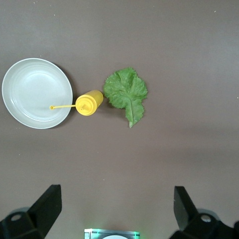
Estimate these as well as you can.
Prompt: Is the beige plate located at 34,92's width bigger than 90 mm?
Response: Yes.

Prompt: How far apart are the yellow squeeze bottle located at 88,103 and the green lettuce leaf located at 127,93 in real space, point to point? Give it in millimetres. Roughly is fine.
Response: 163 mm.

